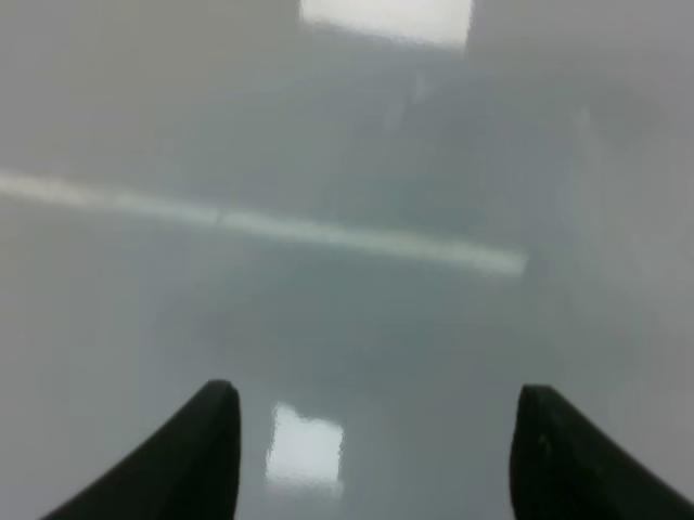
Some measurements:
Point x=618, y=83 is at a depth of 25 cm.
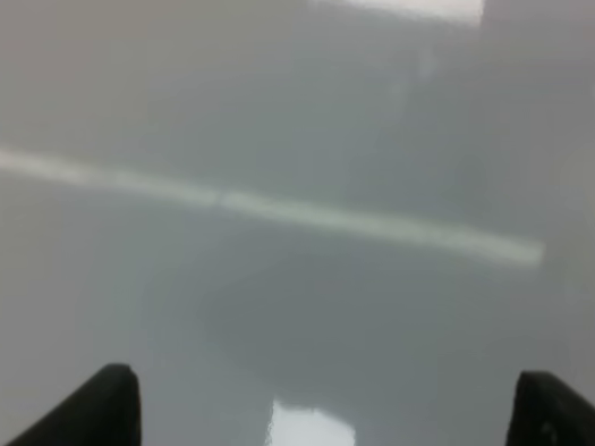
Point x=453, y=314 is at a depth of 25 cm.
